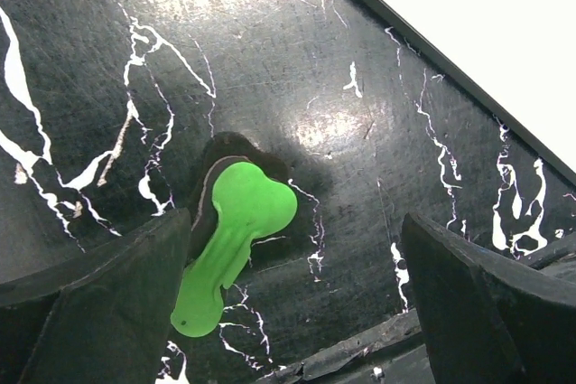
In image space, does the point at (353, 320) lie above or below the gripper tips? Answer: below
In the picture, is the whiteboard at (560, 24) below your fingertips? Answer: no
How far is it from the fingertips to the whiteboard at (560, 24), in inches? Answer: 6 in
